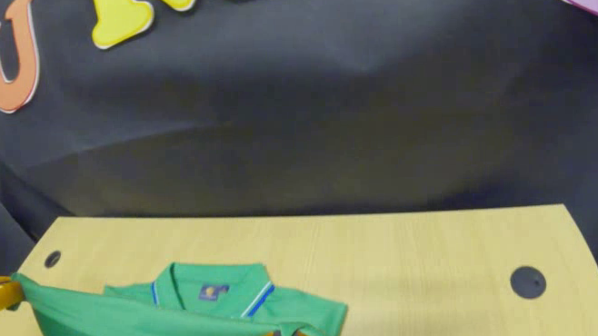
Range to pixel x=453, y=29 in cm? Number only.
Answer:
23.8
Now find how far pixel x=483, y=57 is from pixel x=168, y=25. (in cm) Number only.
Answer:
35.2
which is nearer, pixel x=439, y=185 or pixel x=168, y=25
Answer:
pixel x=168, y=25
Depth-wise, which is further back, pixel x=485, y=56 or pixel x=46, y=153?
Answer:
pixel x=46, y=153
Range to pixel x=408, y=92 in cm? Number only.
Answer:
29.7
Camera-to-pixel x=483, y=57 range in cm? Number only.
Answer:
24.8
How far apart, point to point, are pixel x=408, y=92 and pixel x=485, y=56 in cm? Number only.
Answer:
10.5
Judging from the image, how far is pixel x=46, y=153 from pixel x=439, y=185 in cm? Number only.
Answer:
70.3
